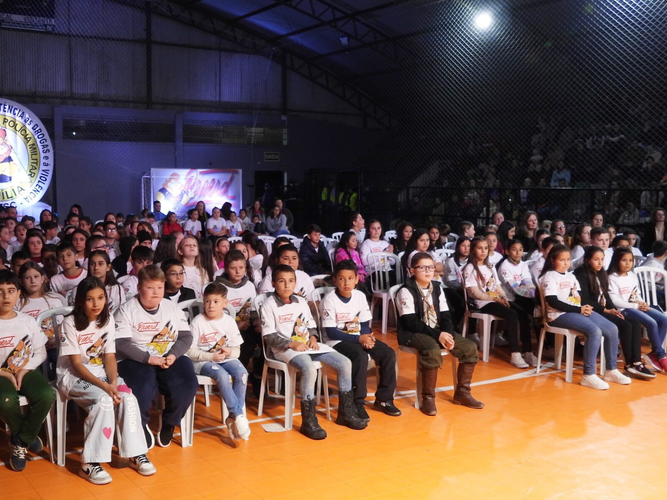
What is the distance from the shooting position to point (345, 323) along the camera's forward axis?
17.0ft

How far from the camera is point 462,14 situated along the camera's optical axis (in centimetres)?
1407

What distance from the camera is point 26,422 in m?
4.11

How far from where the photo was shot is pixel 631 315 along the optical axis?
6.36 metres

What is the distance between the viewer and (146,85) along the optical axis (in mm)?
17981

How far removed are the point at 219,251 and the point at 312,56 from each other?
13698mm

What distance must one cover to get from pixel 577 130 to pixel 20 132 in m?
10.8

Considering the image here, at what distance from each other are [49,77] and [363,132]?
8278 mm

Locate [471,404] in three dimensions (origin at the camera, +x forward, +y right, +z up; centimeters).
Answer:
(532, 97, -109)

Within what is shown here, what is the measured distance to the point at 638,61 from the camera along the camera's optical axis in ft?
41.0

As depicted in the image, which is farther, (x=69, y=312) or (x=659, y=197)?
(x=659, y=197)

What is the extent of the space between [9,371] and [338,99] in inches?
677

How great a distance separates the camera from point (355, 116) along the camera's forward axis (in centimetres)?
2072

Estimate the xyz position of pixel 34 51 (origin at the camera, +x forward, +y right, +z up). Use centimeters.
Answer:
(1648, -659, 436)

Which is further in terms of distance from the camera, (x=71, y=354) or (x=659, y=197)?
(x=659, y=197)

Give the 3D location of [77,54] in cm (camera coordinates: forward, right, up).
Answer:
(1703, -582, 443)

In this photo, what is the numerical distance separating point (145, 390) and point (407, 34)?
1318 cm

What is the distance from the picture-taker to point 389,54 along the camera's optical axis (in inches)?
678

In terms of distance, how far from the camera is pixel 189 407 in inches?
176

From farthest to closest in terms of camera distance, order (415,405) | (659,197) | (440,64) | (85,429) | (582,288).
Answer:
(440,64) → (659,197) → (582,288) → (415,405) → (85,429)

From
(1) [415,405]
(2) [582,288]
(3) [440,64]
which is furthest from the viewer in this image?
(3) [440,64]

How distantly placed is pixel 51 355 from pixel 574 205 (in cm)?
1073

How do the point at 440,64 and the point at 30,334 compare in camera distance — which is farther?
the point at 440,64
